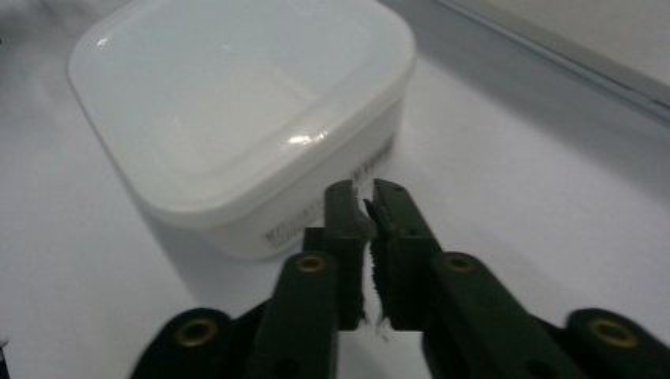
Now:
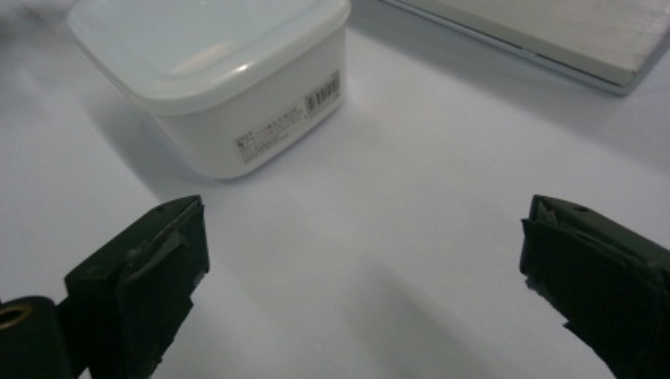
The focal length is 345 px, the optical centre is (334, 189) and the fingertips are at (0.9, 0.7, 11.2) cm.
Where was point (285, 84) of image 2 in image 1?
[327, 168]
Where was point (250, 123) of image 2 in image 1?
[283, 215]
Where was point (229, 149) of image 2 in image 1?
[258, 241]
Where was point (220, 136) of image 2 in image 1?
[248, 233]
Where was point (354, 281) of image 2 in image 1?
out of view
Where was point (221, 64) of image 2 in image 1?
[252, 156]
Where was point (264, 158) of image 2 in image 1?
[297, 238]
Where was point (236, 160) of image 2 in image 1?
[265, 248]
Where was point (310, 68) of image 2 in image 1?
[359, 144]
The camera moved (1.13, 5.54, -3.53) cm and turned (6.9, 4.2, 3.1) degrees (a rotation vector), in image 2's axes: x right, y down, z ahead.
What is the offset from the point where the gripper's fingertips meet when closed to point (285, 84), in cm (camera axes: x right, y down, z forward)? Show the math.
In image 1: (327, 168)
Lens distortion: small
Without the rotation = (327, 168) rotated by (-6.9, -4.2, -3.1) degrees = (302, 211)
Parallax in y = 211 - 84 = 127 px
Pixels from centre = 211 - 189 = 22 px
Depth = (focal length * move down - pixels from centre * move ahead) / parallax = (345 * 5.54 - 22 * (-3.53)) / 127 = (1911.3 - (-77.66)) / 127 = 1988.96 / 127 = 15.7 cm
Right of the camera = (x - centre x) * depth / focal length = (285 - 334) * 15.7 / 345 = -2.2 cm
Down from the camera = (y - centre y) * depth / focal length = (84 - 189) * 15.7 / 345 = -4.8 cm
Offset = (right, down, depth) - fingertips = (-2.2, -4.8, 15.7) - (0.9, 0.7, 11.2) = (-3.1, -5.5, 4.5) cm
Would the fingertips close on that exact spot? no
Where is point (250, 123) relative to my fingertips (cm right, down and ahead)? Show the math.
In image 1: (283, 215)
Lens distortion: small
Without the rotation = (283, 215) rotated by (-6.9, -4.2, -3.1) degrees = (258, 262)
Parallax in y = 262 - 123 = 139 px
Pixels from centre = 262 - 189 = 73 px
Depth = (focal length * move down - pixels from centre * move ahead) / parallax = (345 * 5.54 - 73 * (-3.53)) / 139 = (1911.3 - (-257.69)) / 139 = 2168.99 / 139 = 15.6 cm
Right of the camera = (x - centre x) * depth / focal length = (250 - 334) * 15.6 / 345 = -3.8 cm
Down from the camera = (y - centre y) * depth / focal length = (123 - 189) * 15.6 / 345 = -3.0 cm
Offset = (right, down, depth) - fingertips = (-3.8, -3.0, 15.6) - (0.9, 0.7, 11.2) = (-4.7, -3.7, 4.4) cm
Would the fingertips close on that exact spot? no
